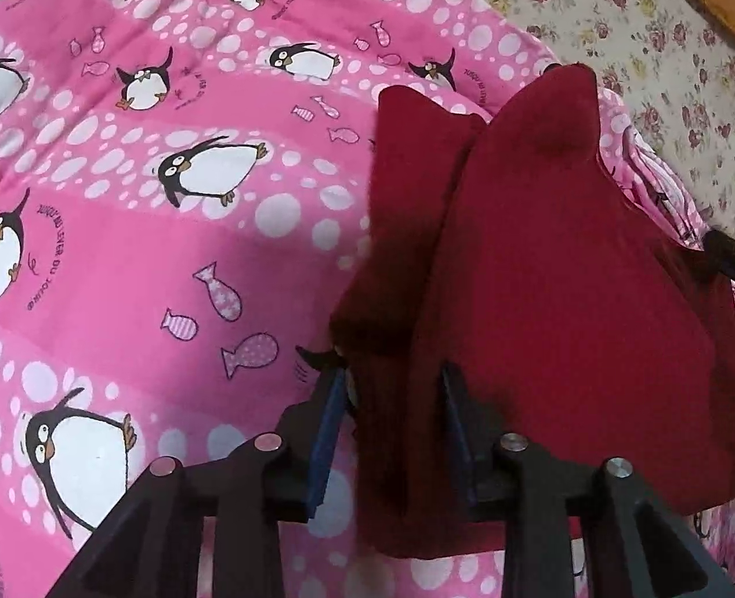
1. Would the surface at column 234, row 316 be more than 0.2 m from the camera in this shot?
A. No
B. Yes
A. No
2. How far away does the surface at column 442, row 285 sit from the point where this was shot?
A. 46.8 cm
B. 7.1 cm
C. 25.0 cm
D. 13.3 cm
D. 13.3 cm
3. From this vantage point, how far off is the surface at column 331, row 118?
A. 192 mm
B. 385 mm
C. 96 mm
A. 192 mm
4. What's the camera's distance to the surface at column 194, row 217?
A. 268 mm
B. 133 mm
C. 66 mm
B. 133 mm
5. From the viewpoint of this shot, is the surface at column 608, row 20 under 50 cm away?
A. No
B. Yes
B. Yes
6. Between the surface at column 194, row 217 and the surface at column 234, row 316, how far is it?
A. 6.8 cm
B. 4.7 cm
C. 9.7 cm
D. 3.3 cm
B. 4.7 cm
